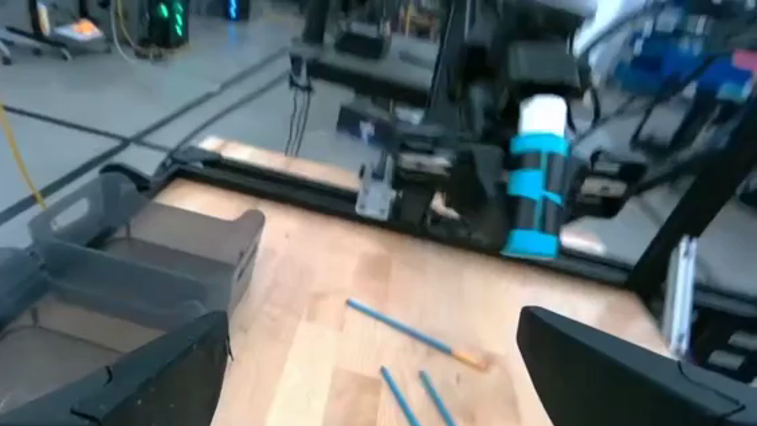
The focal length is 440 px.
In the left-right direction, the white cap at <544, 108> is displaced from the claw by 134 millimeters right.
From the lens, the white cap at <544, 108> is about 293 millimeters away.
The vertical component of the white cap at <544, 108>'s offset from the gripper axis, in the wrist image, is 43 millimeters up.
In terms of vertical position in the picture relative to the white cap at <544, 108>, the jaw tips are further down.
